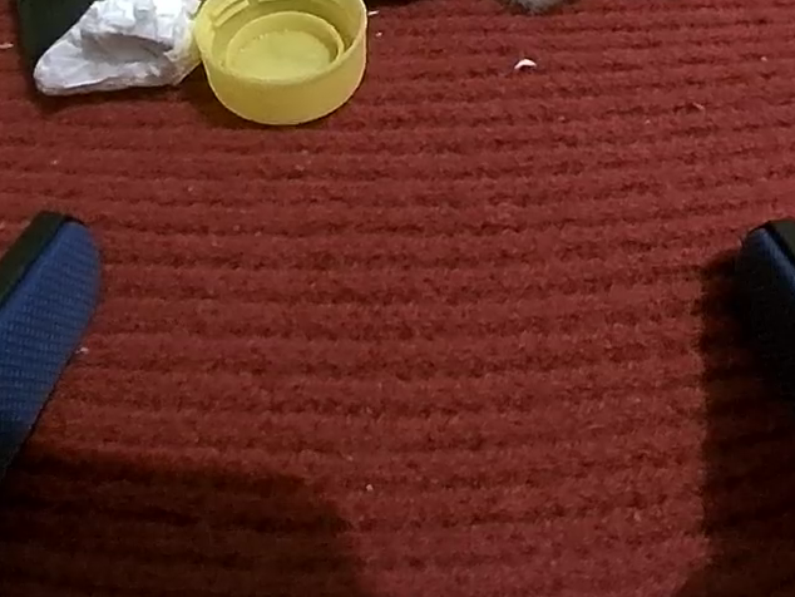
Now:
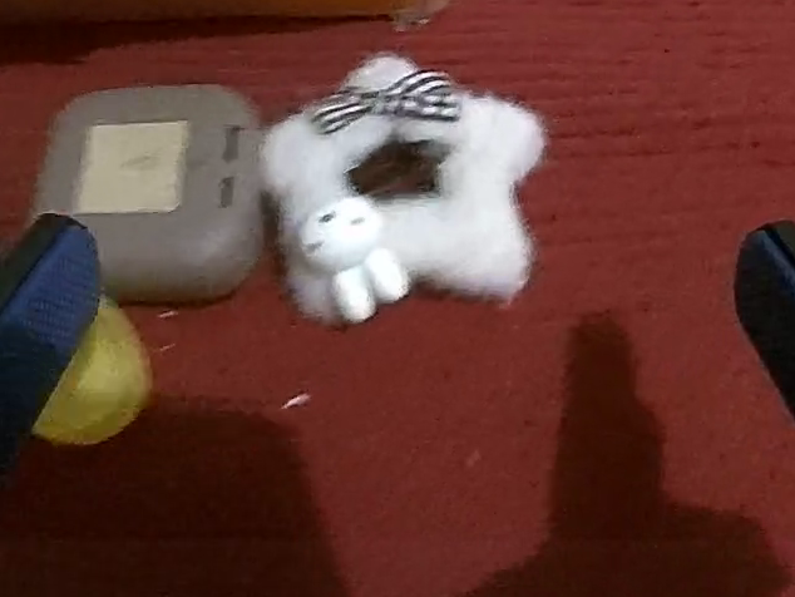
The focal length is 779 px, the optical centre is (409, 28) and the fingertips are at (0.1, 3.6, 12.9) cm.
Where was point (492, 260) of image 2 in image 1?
out of view
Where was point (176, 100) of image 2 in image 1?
out of view
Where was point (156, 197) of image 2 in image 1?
out of view
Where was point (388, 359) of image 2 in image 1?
[591, 35]
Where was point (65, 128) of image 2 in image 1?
out of view
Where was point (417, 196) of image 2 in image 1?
out of view
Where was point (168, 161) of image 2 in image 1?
out of view
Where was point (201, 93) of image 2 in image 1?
out of view
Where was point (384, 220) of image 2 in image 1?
out of view
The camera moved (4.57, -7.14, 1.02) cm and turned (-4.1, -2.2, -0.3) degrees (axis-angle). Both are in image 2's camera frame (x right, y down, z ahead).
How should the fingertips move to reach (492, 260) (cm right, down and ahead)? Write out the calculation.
In image 1: out of view, so can't triangulate
Depth: about 14.2 cm
Right of the camera: about 1.6 cm
Down from the camera: about 4.4 cm
Offset = (right, down, depth) - fingertips = (1.6, 4.4, 14.2) - (0.1, 3.6, 12.9) = (1.5, 0.8, 1.3) cm
Between the fingers? maybe
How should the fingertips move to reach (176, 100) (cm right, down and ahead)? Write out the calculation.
In image 1: out of view, so can't triangulate
Depth: about 16.3 cm
Right of the camera: about -5.0 cm
Down from the camera: about 1.6 cm
Offset = (right, down, depth) - fingertips = (-5.0, 1.6, 16.3) - (0.1, 3.6, 12.9) = (-5.1, -2.0, 3.4) cm
Between the fingers? no
